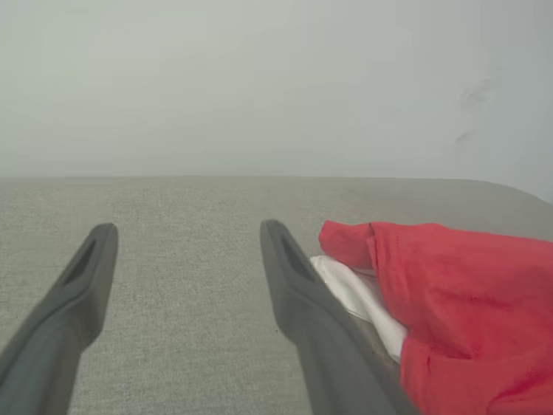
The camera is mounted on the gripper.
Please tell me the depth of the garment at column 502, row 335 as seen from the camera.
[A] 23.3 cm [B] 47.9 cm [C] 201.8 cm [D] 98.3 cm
A

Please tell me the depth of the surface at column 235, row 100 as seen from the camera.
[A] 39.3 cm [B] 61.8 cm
B

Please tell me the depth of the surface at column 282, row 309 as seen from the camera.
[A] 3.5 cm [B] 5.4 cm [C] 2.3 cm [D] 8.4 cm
D

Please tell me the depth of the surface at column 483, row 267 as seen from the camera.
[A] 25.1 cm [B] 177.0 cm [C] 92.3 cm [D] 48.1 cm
A

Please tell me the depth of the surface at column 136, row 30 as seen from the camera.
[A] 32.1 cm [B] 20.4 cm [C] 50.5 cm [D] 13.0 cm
C

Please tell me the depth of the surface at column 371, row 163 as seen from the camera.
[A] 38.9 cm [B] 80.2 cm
B

